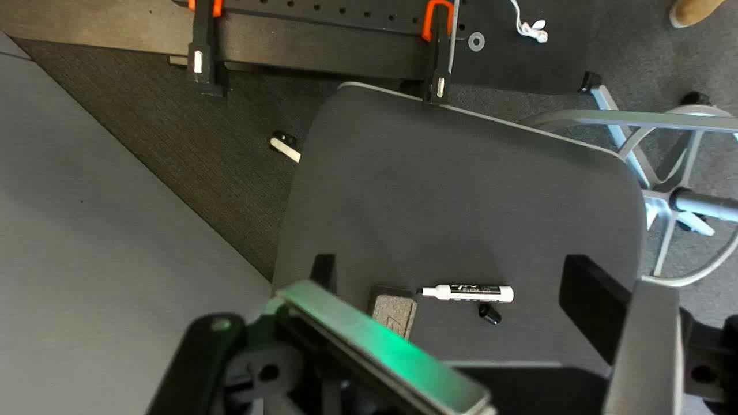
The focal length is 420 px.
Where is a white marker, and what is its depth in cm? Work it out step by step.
Position in the image: (457, 291)
Edge pixels: (418, 290), (513, 294)
Size in the image = sqrt((513 - 418)^2 + (294 - 290)^2) = 95 px
Physical size ≈ 12.0 cm
Depth = focal length * physical size / size in the image = 420 * 12.0 / 95 = 53.1 cm
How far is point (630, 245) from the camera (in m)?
0.537
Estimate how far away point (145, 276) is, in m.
0.721
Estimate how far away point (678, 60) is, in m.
1.212
